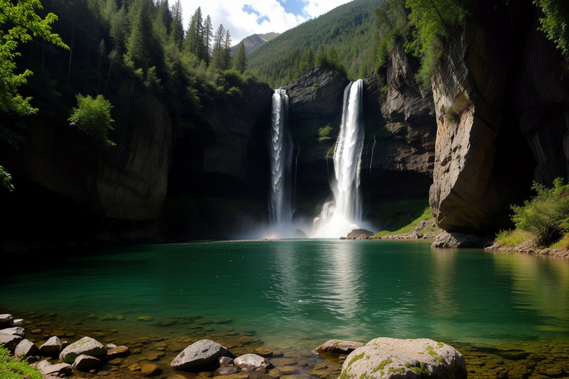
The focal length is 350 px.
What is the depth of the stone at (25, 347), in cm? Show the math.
Endpoints: (14, 348), (37, 348)
True span ~ 32.7 cm
Span in the image = 37 - 14 = 23 px
Distance from the camera = focal length * true span / span in the image = 350 * 32.7 / 23 = 497.6 cm
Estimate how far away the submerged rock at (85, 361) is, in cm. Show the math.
Endpoints: (74, 359), (99, 364)
True span ~ 33.2 cm
Span in the image = sqrt((99 - 74)**2 + (364 - 359)**2) = 25 px
Distance from the camera = focal length * true span / span in the image = 350 * 33.2 / 25 = 464.8 cm
